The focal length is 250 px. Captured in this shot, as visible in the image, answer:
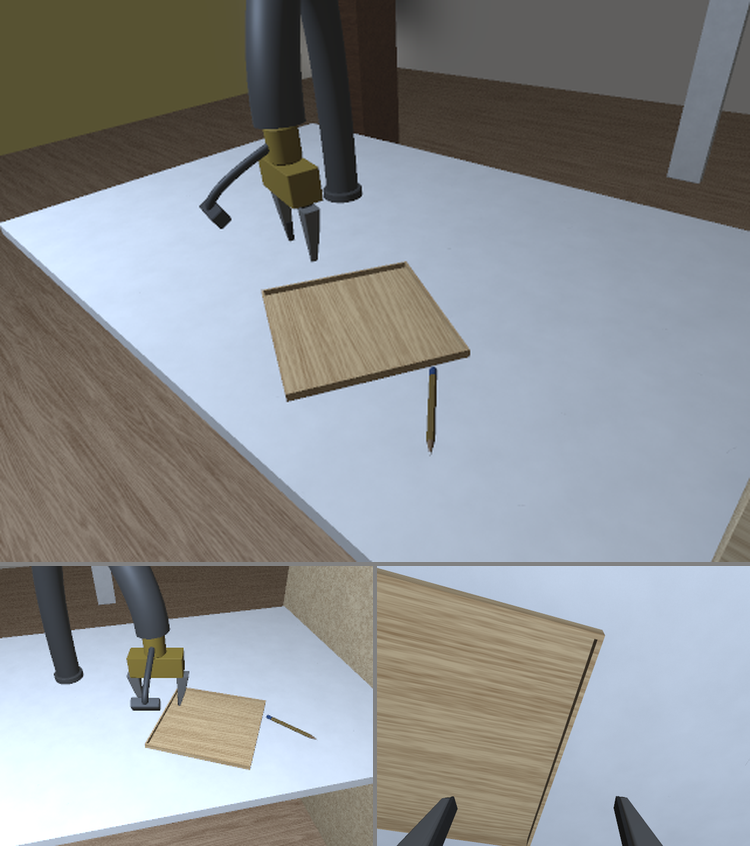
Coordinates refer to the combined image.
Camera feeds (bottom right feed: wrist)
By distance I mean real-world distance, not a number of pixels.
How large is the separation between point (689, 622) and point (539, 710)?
4.87 inches

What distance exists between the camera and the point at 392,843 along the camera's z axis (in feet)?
0.994

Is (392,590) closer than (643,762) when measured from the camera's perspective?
Yes

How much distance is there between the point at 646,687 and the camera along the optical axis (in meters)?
0.190

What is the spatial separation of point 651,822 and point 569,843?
0.337 feet

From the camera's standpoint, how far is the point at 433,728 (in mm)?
206

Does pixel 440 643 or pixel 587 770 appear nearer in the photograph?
pixel 440 643

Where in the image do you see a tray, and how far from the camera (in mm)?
[473,707], 195 mm

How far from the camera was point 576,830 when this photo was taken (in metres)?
0.290

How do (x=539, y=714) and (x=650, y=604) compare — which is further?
(x=539, y=714)

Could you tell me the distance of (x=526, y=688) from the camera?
186 mm

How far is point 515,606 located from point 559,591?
2.9 centimetres

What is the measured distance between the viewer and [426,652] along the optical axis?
0.562ft

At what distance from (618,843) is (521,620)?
28.5 cm

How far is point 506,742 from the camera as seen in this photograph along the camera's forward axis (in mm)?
215

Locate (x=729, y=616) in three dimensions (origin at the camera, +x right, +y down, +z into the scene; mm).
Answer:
(109, -59, 162)

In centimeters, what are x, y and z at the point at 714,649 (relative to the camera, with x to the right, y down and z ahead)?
(10.7, -4.0, 17.4)

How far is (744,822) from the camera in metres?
0.283
